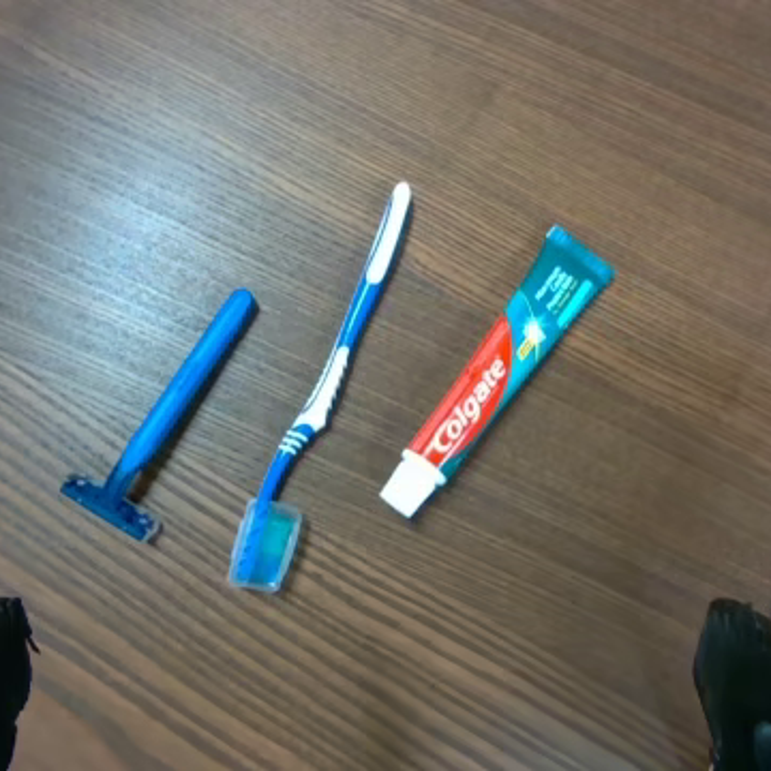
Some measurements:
<question>If the blue handle at pixel column 240, row 307 were pushed sideways toward the image's middle, would it go right or left?</question>
<answer>Right</answer>
<question>In a mirrored copy of this image, which would be further right, the blue-white toothbrush at pixel column 268, row 532 or the toothpaste tube at pixel column 568, row 279?</question>
<answer>The blue-white toothbrush</answer>
<question>To start with the rightmost of the two items in the image, which should the arm pick up, the toothpaste tube at pixel column 568, row 279 or the blue-white toothbrush at pixel column 268, row 532?</question>
<answer>The toothpaste tube</answer>
<question>Would nudging the blue handle at pixel column 240, row 307 a little to the left in the camera's view make the gap between the blue handle at pixel column 240, row 307 and the gripper larger or smaller?</question>
<answer>Larger</answer>
